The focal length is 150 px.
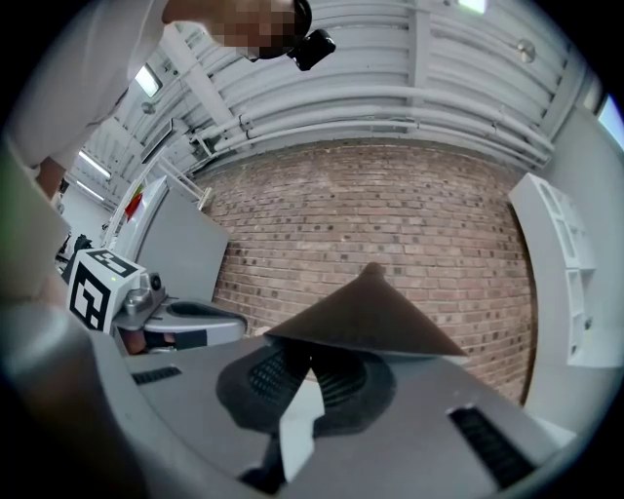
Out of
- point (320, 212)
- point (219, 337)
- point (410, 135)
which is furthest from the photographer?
point (410, 135)

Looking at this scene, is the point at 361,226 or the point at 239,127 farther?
the point at 239,127

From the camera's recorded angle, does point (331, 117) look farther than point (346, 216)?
Yes

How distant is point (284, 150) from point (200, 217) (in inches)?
42.77

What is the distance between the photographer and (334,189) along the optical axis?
96.2cm

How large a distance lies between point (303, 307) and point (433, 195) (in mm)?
1071

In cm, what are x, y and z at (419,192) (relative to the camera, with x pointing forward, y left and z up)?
(81.0, -71.5, 37.2)

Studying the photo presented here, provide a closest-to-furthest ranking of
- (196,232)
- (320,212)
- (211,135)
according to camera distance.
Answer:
1. (196,232)
2. (320,212)
3. (211,135)

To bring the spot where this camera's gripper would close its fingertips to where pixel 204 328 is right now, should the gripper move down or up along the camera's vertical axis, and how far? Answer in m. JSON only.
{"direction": "down", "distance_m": 0.026}

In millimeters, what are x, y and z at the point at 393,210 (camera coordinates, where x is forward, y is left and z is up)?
(809, -496, 235)

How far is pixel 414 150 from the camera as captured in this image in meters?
0.963

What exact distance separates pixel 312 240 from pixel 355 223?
269 millimetres

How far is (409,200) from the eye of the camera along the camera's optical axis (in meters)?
0.805

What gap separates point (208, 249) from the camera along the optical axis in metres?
0.775

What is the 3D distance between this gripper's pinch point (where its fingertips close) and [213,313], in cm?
13.7

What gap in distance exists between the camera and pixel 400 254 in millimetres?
706

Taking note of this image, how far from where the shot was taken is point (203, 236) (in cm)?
73.6

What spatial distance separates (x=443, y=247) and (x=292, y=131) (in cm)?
147.0

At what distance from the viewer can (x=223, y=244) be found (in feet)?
2.940

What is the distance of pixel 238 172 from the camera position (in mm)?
1375

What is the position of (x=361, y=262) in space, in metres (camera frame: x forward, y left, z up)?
(0.741, -0.259, -0.073)

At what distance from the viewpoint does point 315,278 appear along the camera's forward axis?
2.520ft

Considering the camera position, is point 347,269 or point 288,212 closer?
point 347,269

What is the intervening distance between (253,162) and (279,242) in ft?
3.548

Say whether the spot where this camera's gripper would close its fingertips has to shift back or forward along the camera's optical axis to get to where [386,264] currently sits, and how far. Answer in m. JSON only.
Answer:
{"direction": "forward", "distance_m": 0.600}

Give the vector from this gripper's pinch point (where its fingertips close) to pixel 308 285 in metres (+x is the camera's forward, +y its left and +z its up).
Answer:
(0.656, 0.008, -0.139)

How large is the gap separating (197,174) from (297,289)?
2.308 m
